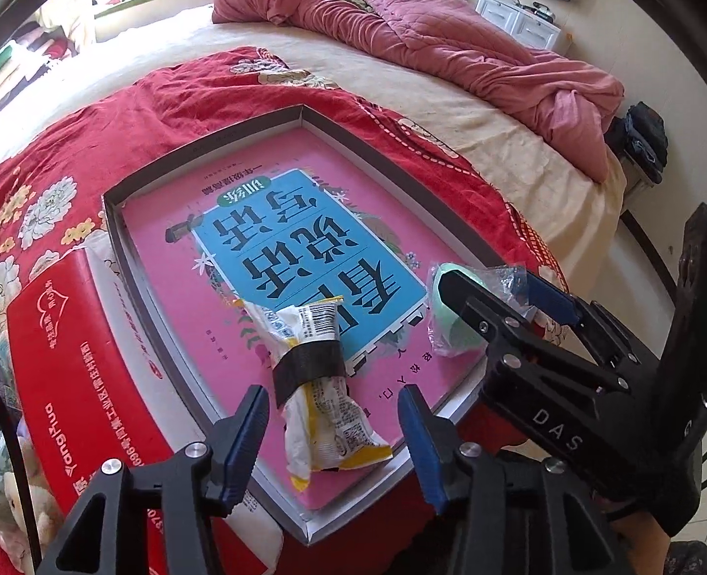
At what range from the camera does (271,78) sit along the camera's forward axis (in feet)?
1.213

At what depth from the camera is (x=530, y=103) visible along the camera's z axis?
436mm

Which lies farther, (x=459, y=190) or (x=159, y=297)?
(x=459, y=190)

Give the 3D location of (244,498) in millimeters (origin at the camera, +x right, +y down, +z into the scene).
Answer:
(-45, 89, 98)

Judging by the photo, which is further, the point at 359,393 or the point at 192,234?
the point at 192,234

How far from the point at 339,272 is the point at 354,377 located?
0.076 m

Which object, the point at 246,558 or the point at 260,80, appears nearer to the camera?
the point at 246,558

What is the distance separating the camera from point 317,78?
15.75 inches

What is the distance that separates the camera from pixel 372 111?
31.9 centimetres

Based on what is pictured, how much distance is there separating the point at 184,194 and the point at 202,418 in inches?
7.60

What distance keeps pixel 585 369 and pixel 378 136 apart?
0.998 ft

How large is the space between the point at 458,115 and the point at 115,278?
485 millimetres

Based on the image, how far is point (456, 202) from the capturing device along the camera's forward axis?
10.92 inches

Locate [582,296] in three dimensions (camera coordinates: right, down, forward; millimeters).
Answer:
(271, 4, 279)

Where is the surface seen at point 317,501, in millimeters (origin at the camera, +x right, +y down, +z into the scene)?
(-18, 117, 134)

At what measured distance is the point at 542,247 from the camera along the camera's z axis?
26.8 centimetres

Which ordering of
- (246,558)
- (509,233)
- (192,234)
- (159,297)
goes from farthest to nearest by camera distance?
(509,233), (192,234), (159,297), (246,558)

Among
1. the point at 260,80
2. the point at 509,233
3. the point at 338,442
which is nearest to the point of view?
the point at 338,442

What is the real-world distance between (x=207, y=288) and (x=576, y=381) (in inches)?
8.69

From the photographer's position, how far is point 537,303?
0.561 ft

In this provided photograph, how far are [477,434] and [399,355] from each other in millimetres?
81

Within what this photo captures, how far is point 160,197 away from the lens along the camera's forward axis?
220mm

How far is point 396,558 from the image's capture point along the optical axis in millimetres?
143
